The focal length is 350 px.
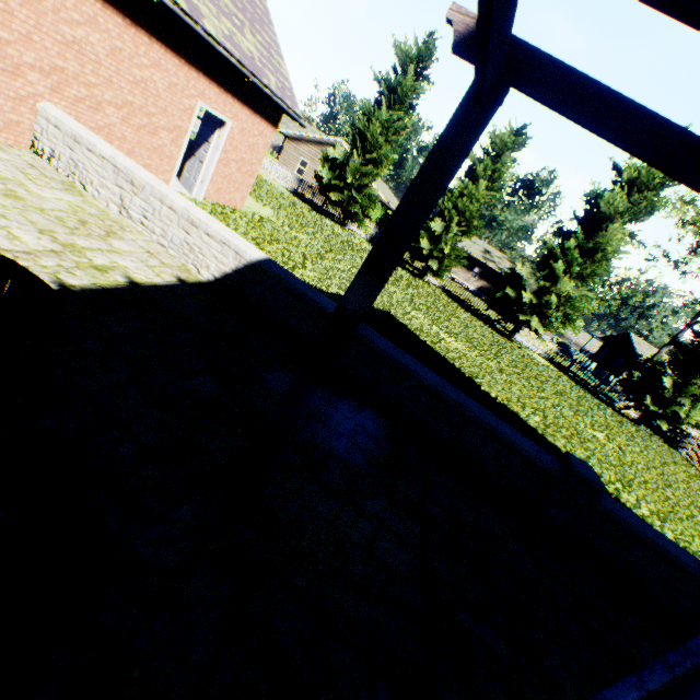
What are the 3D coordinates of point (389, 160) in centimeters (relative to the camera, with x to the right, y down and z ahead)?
(259, -1233, 2275)

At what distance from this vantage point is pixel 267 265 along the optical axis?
5113 millimetres

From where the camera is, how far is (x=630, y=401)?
24.0 metres

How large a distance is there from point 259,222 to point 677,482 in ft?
58.0

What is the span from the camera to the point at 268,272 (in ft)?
16.9

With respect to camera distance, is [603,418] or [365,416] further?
[603,418]

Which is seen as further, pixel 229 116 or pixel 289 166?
pixel 289 166

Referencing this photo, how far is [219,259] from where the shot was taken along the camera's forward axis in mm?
5344

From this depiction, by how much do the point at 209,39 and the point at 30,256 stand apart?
616 cm

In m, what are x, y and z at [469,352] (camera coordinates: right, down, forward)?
(4.11, 0.09, 12.02)

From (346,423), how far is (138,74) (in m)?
7.70

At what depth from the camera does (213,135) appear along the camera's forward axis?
9391 mm

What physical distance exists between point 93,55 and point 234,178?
4.75 metres

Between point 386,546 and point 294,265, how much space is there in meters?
7.42

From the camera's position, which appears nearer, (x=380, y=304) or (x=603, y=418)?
(x=380, y=304)

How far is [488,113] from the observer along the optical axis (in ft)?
5.57

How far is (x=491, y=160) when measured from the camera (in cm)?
2158

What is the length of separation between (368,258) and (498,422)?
3604mm

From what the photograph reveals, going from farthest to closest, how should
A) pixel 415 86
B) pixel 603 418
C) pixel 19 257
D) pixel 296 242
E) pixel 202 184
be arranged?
1. pixel 415 86
2. pixel 603 418
3. pixel 296 242
4. pixel 202 184
5. pixel 19 257

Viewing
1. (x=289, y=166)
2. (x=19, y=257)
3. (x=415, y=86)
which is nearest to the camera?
(x=19, y=257)

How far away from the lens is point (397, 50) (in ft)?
68.3

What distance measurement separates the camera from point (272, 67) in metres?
9.82

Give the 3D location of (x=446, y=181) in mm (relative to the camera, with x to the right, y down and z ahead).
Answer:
(502, -877, 1816)
